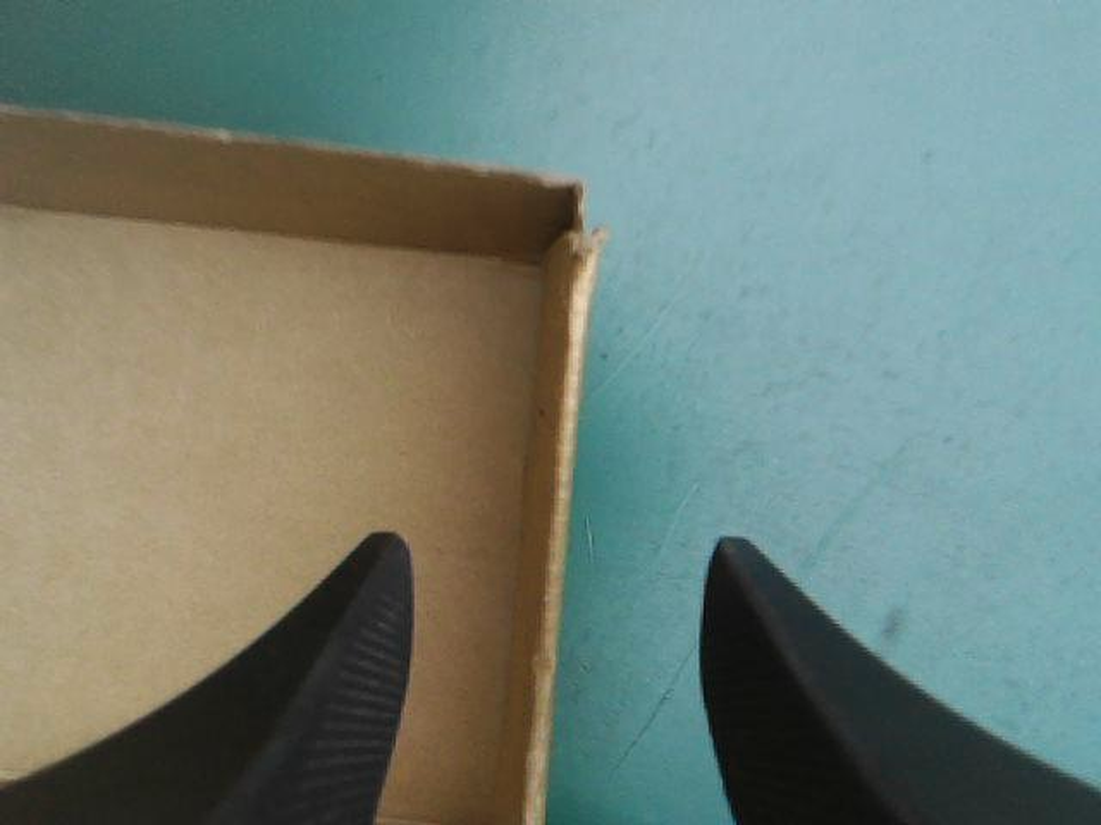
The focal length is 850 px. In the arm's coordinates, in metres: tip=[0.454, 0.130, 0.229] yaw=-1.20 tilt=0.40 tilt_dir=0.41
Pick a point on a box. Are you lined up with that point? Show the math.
Box: at (281, 351)
Where the gripper would land: (559, 493)
Gap right in the image ≈ -0.085 m
Gap up in the image ≈ 0.042 m
Image right, in the arm's axes = (cos(yaw), sin(yaw)) = (cos(-1.20), sin(-1.20)) = (0.362, -0.932)
Image up, in the arm's axes = (-sin(yaw), cos(yaw)) = (0.932, 0.362)
Move = gap right × image right + gap up × image up = -0.085 × (0.362, -0.932) + 0.042 × (0.932, 0.362) = (0.008, 0.094) m
Goal = tip + move = (0.454, 0.130) + (0.008, 0.094) = (0.462, 0.224) m
Length of the move = √(0.008² + 0.094²) = 0.094 m
Lined up (within 0.02 m)? 0.094 ≥ 0.02, so no
